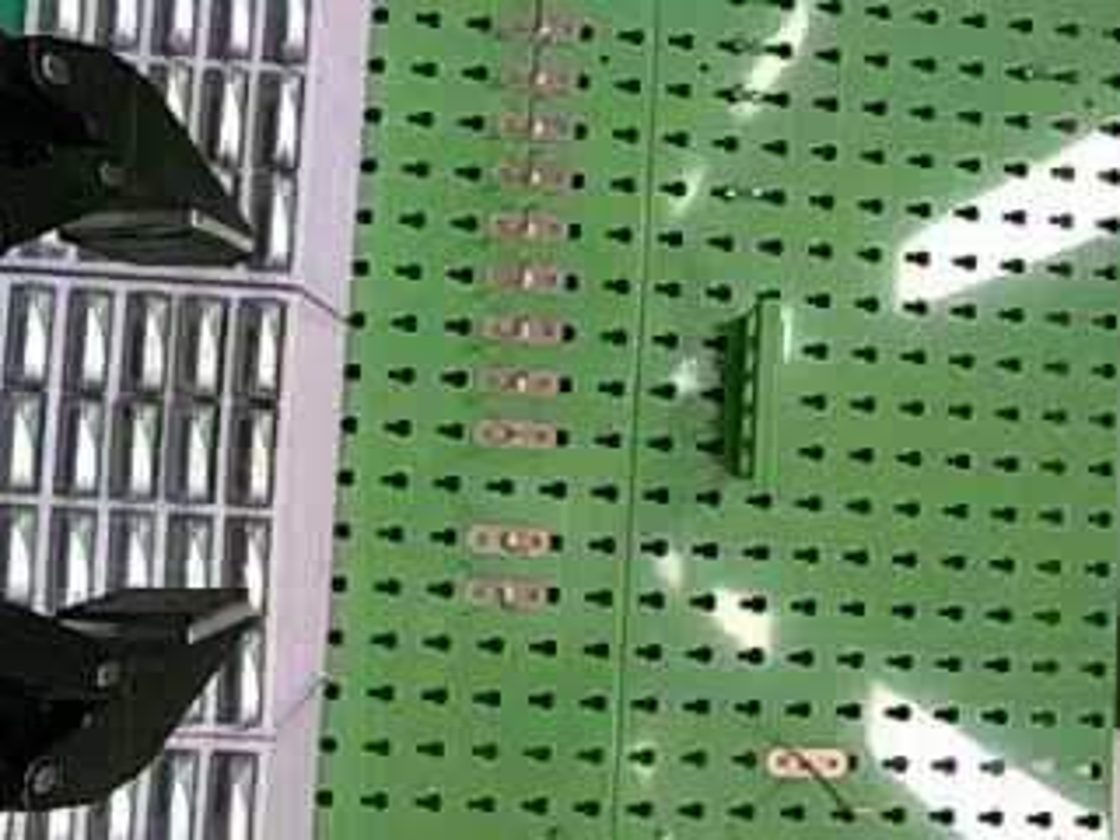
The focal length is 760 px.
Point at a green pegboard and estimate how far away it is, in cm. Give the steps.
Location: (820, 498)
Edges: (350, 409), (1116, 427)
Size in the image = √((1116 - 350)² + (427 - 409)²) = 766 px
Physical size ≈ 76.3 cm
Distance from the camera = focal length × physical size / size in the image = 760 × 76.3 / 766 = 75.7 cm
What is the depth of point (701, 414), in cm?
73.6
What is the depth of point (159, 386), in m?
0.548
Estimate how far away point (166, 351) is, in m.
0.550
